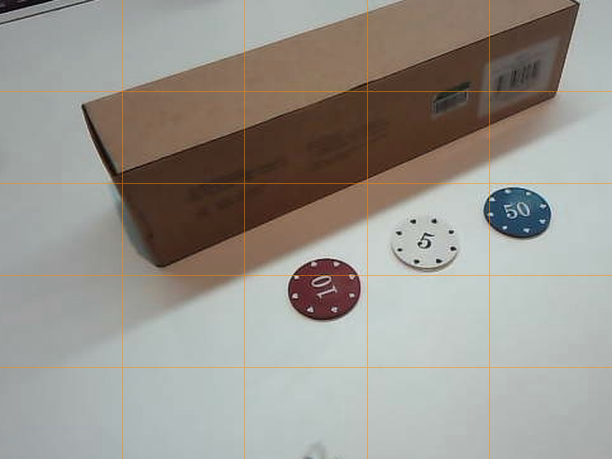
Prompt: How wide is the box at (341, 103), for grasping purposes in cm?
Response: About 9.0 centimetres.

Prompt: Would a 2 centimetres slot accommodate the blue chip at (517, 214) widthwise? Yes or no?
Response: No.

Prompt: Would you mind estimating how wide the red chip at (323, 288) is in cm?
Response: About 3.8 centimetres.

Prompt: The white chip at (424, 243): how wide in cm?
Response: About 3.7 centimetres.

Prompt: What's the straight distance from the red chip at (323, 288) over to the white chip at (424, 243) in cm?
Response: About 6.3 centimetres.

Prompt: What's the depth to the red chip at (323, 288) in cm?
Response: About 30.0 centimetres.

